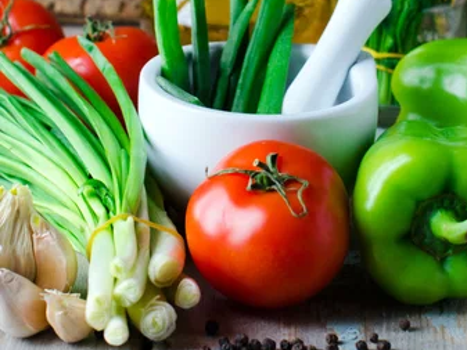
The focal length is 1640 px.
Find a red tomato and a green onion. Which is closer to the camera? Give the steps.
Red tomato: pixel (269, 227), depth ≈ 70.5 cm
Green onion: pixel (259, 46), depth ≈ 83.4 cm
Depths: 70.5 < 83.4
Answer: red tomato
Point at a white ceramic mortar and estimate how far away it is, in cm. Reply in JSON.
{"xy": [227, 132], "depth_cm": 75.4}
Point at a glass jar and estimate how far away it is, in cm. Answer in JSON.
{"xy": [410, 8], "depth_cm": 92.3}
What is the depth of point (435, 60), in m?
0.86
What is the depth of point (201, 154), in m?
0.76
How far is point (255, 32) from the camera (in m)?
0.84
